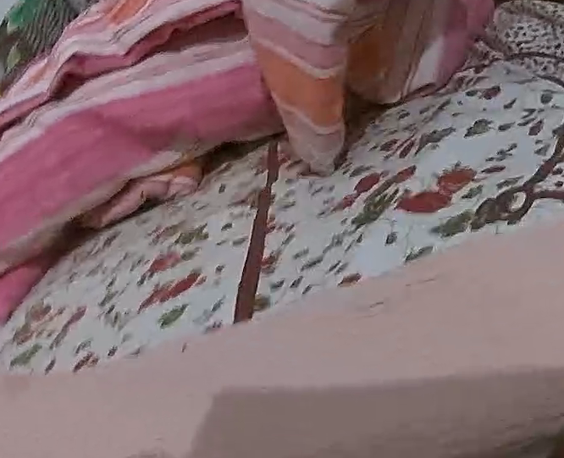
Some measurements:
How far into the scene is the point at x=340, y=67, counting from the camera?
285 mm
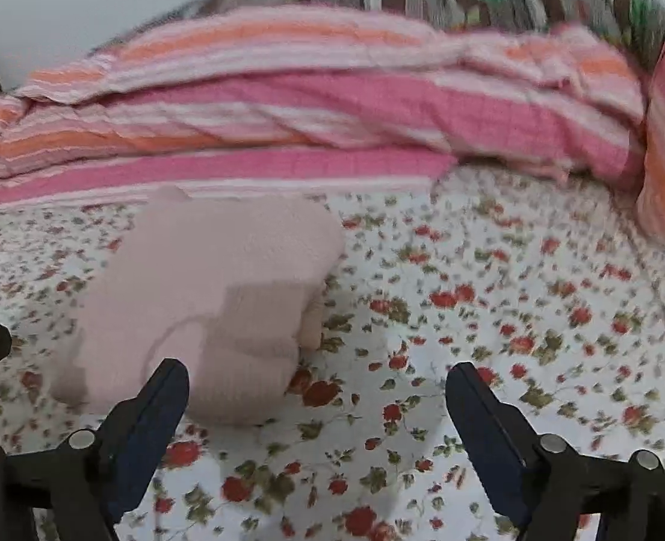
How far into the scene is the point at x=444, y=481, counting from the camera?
188 mm
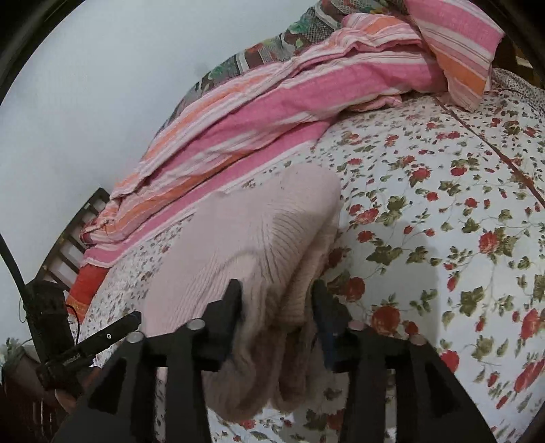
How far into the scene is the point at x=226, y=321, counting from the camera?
80 mm
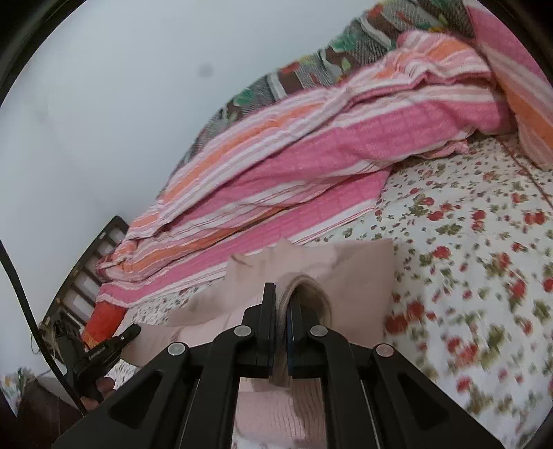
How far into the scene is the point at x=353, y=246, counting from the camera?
245 mm
